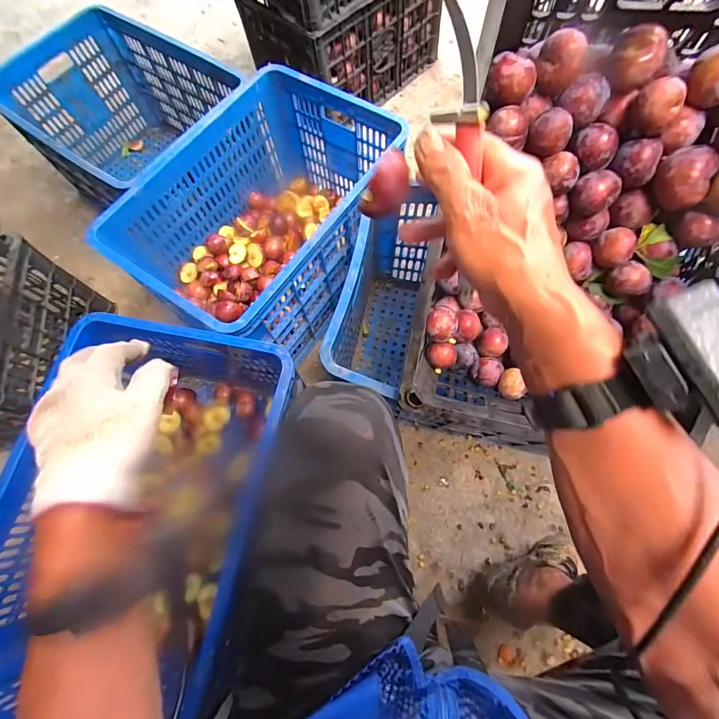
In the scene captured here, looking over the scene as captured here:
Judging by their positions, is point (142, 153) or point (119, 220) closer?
point (119, 220)

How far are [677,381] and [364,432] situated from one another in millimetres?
226

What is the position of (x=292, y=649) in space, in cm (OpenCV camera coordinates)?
(-5.8, 25.1, 32.0)

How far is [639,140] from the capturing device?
42.8 centimetres

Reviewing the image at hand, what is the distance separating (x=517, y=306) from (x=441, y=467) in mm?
637

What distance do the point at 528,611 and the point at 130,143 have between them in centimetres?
157.7

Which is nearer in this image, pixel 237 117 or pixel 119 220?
pixel 119 220

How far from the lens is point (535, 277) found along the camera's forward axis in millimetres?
209

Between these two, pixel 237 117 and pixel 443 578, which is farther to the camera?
pixel 237 117

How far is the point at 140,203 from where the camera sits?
71.9 cm

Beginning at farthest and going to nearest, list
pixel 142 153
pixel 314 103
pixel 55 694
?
pixel 142 153 → pixel 314 103 → pixel 55 694

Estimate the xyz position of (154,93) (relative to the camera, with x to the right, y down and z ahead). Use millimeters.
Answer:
(-635, -826, 1146)

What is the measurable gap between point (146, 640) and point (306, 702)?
0.16 m

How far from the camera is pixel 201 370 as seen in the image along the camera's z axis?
77.8cm

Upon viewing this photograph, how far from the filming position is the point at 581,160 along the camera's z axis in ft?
1.48

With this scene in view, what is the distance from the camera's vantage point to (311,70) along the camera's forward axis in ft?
3.28

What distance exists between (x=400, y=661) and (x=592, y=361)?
1.126 feet

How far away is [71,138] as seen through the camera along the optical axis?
1045 mm

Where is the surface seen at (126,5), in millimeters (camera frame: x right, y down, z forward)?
(-974, -1484, 1547)

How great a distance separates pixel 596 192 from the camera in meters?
0.44

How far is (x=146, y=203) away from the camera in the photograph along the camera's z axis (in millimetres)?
730

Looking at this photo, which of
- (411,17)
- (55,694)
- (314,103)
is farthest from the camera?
(411,17)

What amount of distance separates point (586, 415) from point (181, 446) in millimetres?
795
